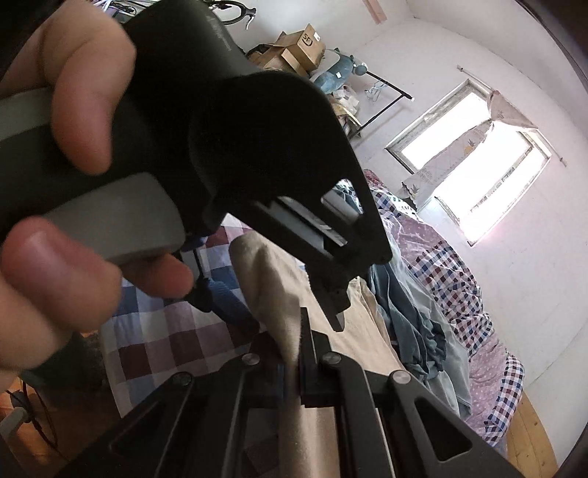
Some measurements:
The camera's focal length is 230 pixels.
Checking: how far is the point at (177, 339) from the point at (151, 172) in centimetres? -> 13.9 centimeters.
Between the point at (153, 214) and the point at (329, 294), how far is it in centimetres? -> 9.1 centimeters.
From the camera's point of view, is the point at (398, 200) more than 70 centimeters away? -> Yes.
